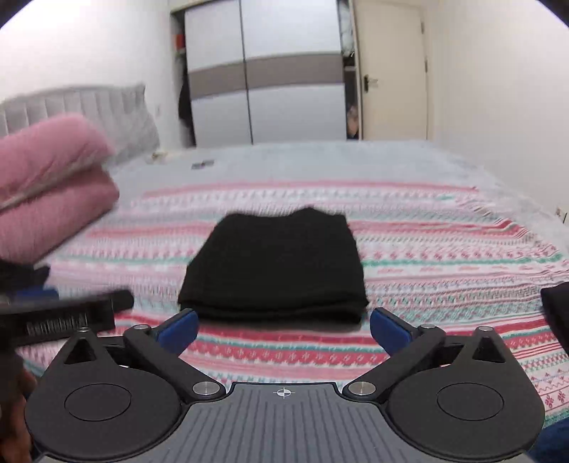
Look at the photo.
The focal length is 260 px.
Measured from the camera, is the point at (289, 233) farther than the point at (455, 49)? Answer yes or no. No
Any idea how far the point at (209, 149) is from the point at (487, 135)? Tell me briefly. approx 1.94 m
Can you measure the point at (455, 49) to the point at (289, 233)? Tell me briefly. Roughly 2.34 m.
The point at (384, 51) is how far from the point at (323, 74)? Tell me briefly. They're about 0.76 m apart.
